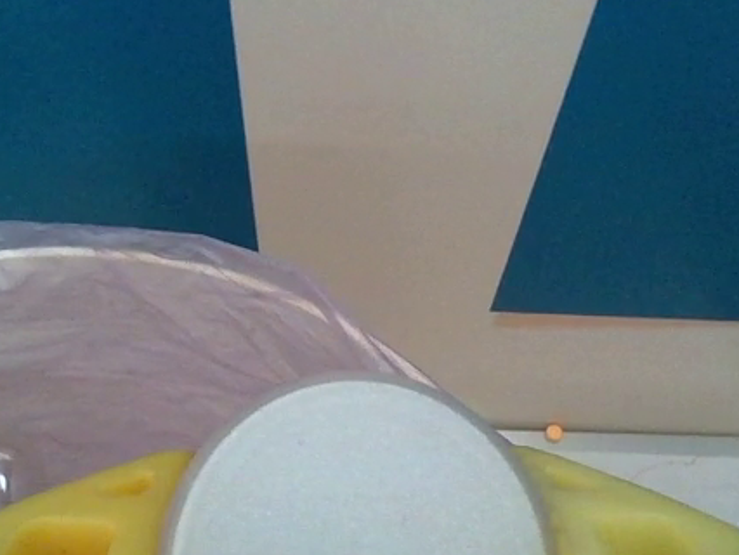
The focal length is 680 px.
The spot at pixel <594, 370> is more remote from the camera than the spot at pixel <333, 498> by 362 mm.
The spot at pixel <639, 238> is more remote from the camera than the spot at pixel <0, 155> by 46 mm.
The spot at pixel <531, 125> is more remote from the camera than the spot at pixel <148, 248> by 91 mm.
